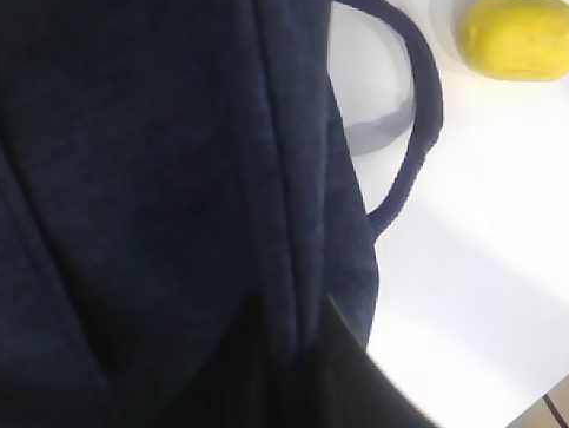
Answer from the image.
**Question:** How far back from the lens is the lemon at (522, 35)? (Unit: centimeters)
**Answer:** 27.9 centimeters

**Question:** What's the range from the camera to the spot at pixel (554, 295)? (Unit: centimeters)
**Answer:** 37.0 centimeters

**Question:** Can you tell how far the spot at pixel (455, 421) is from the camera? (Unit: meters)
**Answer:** 0.358 meters

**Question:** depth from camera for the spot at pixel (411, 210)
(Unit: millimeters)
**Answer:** 329 millimeters

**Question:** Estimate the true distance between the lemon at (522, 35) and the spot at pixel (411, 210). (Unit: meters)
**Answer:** 0.107 meters

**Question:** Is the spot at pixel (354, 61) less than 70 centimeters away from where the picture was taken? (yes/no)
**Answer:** yes

